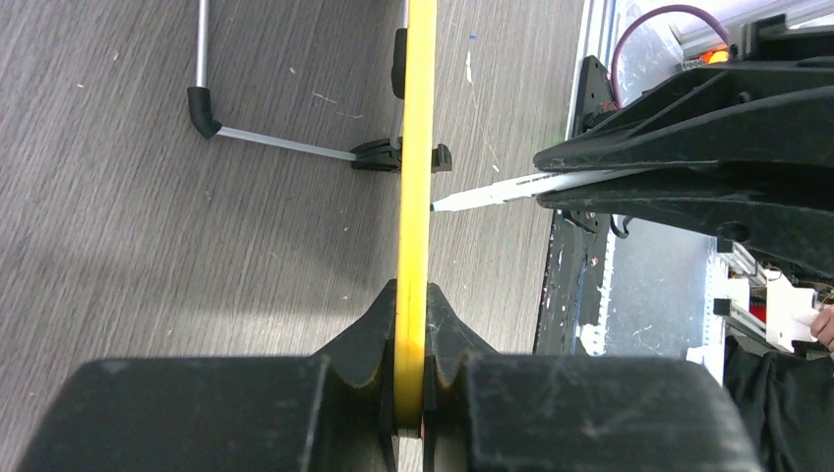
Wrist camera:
The approach depth from the fingertips to the marker seen at column 522, row 187 is about 5.8 cm.
The distance separating the yellow strip from the fingertips is 7.4 cm.
The marker seen at column 522, row 187 lies to the gripper's right.
